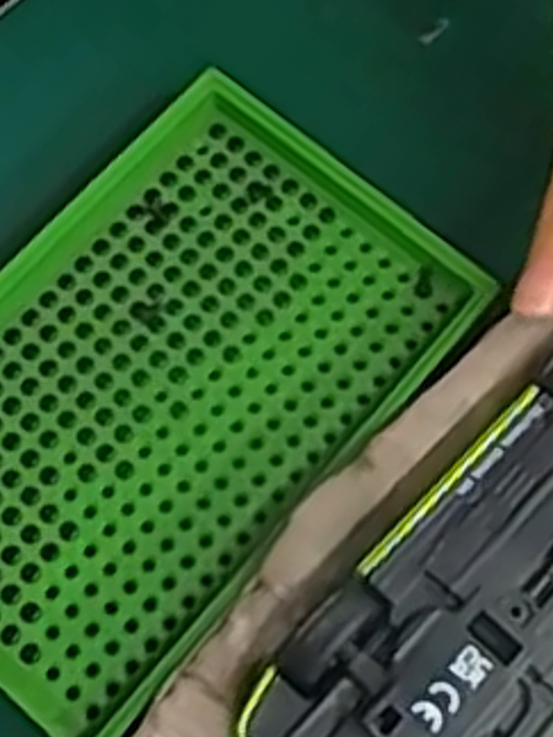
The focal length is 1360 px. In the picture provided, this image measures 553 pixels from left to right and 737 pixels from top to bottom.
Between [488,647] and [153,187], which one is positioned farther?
[153,187]

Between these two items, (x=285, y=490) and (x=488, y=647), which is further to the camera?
(x=285, y=490)

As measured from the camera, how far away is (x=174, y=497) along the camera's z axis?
309 millimetres

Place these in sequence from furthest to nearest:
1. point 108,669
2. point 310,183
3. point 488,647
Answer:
1. point 310,183
2. point 108,669
3. point 488,647

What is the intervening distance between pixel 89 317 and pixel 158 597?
0.067m

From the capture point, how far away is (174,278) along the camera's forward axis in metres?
0.324

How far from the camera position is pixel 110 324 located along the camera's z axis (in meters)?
0.321

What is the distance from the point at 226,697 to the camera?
27.4 centimetres

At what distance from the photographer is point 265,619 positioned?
281mm

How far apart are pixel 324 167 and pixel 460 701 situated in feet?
0.431

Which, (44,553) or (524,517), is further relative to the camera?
(44,553)

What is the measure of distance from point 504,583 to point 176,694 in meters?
0.068

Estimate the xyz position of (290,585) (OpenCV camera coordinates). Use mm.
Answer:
(3, 43, 280)

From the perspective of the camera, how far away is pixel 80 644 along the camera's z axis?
300mm

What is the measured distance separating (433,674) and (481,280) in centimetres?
9.8

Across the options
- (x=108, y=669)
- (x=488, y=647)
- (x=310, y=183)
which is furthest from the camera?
(x=310, y=183)

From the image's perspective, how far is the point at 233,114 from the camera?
334 mm

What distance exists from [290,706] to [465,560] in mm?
42

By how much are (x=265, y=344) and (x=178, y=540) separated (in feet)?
0.161

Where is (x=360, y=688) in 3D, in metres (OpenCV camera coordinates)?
(0.016, 0.059, 0.259)

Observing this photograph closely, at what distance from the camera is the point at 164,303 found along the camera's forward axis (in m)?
0.322

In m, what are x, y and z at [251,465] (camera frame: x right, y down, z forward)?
(-0.006, 0.022, 0.311)

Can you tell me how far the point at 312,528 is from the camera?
283mm
